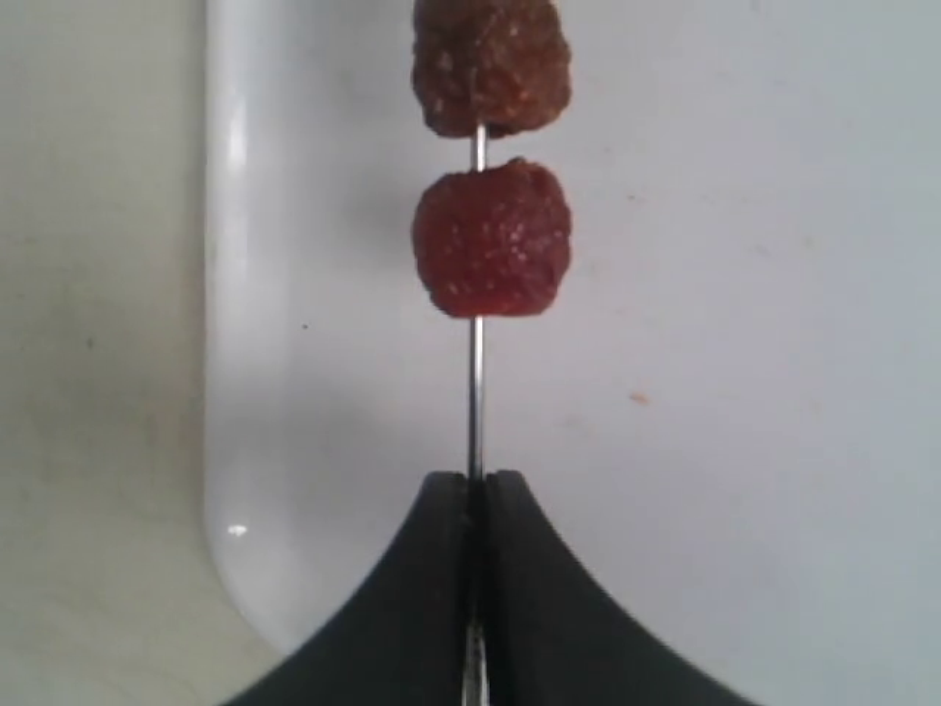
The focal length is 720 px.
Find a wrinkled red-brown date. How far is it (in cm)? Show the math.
Location: (491, 58)
Edge pixels: (413, 69), (569, 69)
Size in pixels = 569 - 413 = 156 px
True size: about 2.1 cm
Depth = focal length * true size / size in pixels = 720 * 2.1 / 156 = 9.7 cm
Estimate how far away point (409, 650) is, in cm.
6.9
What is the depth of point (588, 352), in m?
0.140
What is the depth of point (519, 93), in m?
0.096
